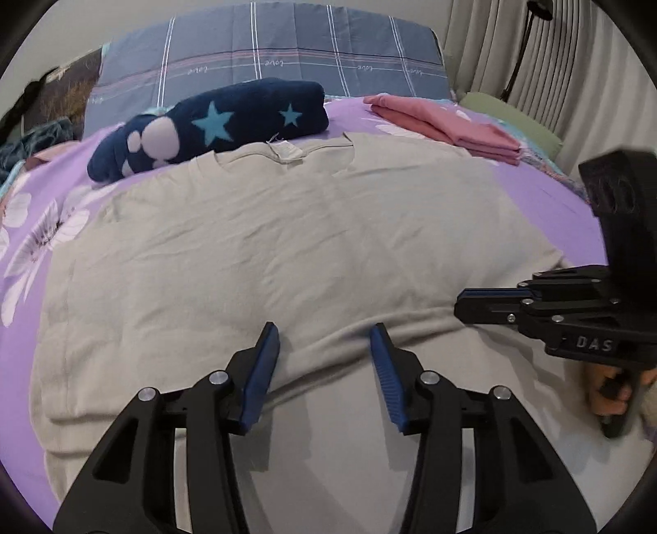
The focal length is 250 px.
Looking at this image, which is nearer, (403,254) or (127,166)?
(403,254)

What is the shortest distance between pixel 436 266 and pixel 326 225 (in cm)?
7.6

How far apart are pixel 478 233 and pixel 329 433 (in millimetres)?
180

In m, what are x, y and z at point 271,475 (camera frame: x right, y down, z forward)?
(-0.021, 0.081, 0.071)

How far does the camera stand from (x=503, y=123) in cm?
67.8

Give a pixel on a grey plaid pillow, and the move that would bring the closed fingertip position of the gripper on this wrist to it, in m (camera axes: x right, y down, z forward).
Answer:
(270,52), offset (-0.184, -0.749, 0.471)

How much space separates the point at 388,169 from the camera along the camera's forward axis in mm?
222

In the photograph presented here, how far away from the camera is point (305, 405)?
93 millimetres

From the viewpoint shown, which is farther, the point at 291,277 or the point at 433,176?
the point at 433,176

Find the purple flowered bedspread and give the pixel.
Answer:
[33,214]

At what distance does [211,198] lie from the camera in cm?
17.6

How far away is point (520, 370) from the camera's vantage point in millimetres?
104

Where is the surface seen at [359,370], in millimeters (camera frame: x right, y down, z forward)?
(15, 46, 105)

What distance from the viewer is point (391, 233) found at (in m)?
0.167

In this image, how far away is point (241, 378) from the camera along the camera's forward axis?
0.077 metres

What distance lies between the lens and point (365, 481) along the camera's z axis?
0.235 ft

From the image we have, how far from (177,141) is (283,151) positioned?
6.08 inches

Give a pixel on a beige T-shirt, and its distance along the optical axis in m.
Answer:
(287, 231), 0.158 m

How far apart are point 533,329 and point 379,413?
0.085 m

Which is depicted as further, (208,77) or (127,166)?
(208,77)

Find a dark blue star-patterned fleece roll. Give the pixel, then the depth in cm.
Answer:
(213,123), 24.4 cm
